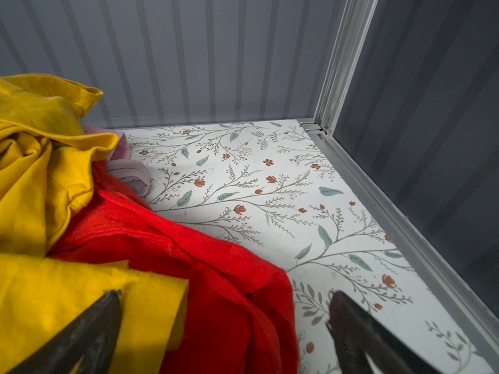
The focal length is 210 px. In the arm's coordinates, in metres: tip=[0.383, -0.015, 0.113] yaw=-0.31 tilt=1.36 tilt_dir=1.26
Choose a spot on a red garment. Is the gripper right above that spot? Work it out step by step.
Red garment: at (239, 325)
Going straight down, the gripper lands at: (223, 338)
Error right in the picture ≈ 0.010 m
Error up in the picture ≈ 0.007 m
Picture right, in the arm's axes = (cos(yaw), sin(yaw)) = (cos(-0.31), sin(-0.31)) = (0.952, -0.305)
Picture up, in the arm's axes = (-sin(yaw), cos(yaw)) = (0.305, 0.952)
Move = error right · picture right + error up · picture up = 0.010 · (0.952, -0.305) + 0.007 · (0.305, 0.952) = (0.012, 0.004) m
Goal = tip + move = (0.383, -0.015) + (0.012, 0.004) = (0.395, -0.011) m
Length of the move = √(0.012² + 0.004²) = 0.013 m
Lined up (within 0.02 m)? 0.013 < 0.02, so yes
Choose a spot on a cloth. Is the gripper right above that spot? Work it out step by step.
Cloth: at (10, 299)
Going straight down, the gripper lands at: (223, 338)
Error right in the picture ≈ -0.090 m
Error up in the picture ≈ -0.002 m
Picture right, in the arm's axes = (cos(yaw), sin(yaw)) = (cos(-0.31), sin(-0.31)) = (0.952, -0.305)
Picture up, in the arm's axes = (-sin(yaw), cos(yaw)) = (0.305, 0.952)
Move = error right · picture right + error up · picture up = -0.090 · (0.952, -0.305) + (-0.002) · (0.305, 0.952) = (-0.086, 0.026) m
Goal = tip + move = (0.383, -0.015) + (-0.086, 0.026) = (0.297, 0.011) m
Length of the move = √((-0.086)² + 0.026²) = 0.090 m
Lined up (within 0.02 m)? 0.090 ≥ 0.02, so no
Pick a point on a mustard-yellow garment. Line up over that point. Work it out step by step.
Mustard-yellow garment: at (16, 153)
Going straight down, the gripper lands at: (223, 338)
Error right in the picture ≈ -0.147 m
Error up in the picture ≈ 0.086 m
Picture right, in the arm's axes = (cos(yaw), sin(yaw)) = (cos(-0.31), sin(-0.31)) = (0.952, -0.305)
Picture up, in the arm's axes = (-sin(yaw), cos(yaw)) = (0.305, 0.952)
Move = error right · picture right + error up · picture up = -0.147 · (0.952, -0.305) + 0.086 · (0.305, 0.952) = (-0.114, 0.127) m
Goal = tip + move = (0.383, -0.015) + (-0.114, 0.127) = (0.269, 0.112) m
Length of the move = √((-0.114)² + 0.127²) = 0.171 m
Lined up before the move (within 0.02 m)? 0.171 ≥ 0.02, so no
